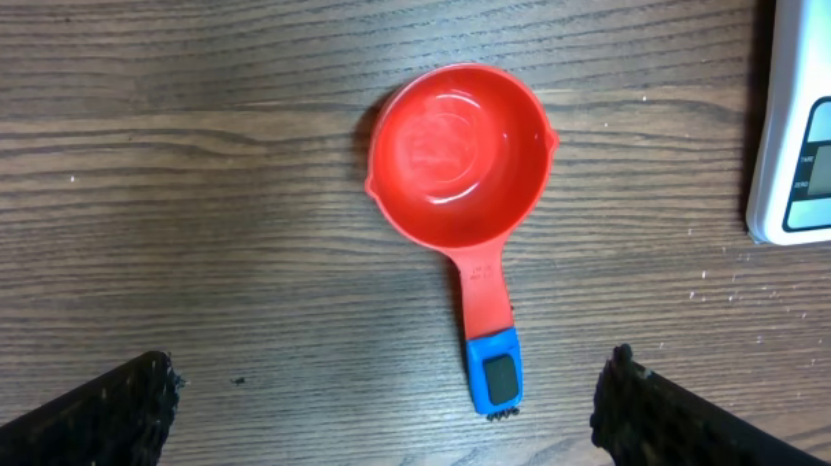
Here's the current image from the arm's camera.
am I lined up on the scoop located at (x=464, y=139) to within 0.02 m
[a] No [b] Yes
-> a
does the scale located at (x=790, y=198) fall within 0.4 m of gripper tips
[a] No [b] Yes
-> b
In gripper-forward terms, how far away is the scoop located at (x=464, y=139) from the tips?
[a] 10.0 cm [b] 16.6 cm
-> a
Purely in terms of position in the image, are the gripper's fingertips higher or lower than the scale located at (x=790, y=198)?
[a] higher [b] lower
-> b
